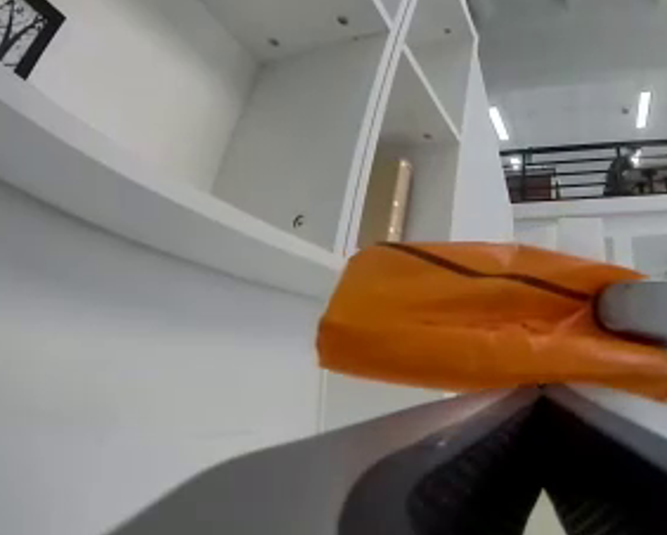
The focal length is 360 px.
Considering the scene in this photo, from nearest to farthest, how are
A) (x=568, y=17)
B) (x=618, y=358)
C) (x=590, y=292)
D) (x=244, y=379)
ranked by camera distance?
(x=618, y=358) → (x=590, y=292) → (x=244, y=379) → (x=568, y=17)

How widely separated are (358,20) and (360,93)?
0.344 feet

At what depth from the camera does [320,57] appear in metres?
0.46

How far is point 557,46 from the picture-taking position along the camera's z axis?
2.90 m

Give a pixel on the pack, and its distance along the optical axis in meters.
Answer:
(464,318), 0.150 meters

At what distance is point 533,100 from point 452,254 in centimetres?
443.4

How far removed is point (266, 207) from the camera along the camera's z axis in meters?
0.43

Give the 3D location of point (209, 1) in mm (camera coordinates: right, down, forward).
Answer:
(-190, -321, 422)

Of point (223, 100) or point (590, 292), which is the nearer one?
point (590, 292)

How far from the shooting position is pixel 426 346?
14.8 centimetres

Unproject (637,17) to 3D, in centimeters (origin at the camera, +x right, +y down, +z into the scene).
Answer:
(299.4, -277.3, 227.2)

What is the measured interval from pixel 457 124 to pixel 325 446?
0.68 metres

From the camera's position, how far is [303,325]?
686 millimetres

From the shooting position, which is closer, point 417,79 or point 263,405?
point 417,79

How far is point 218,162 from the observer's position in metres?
0.51

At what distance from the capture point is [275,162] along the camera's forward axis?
44.2cm

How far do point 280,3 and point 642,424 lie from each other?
0.52 meters

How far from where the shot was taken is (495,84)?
3461 mm
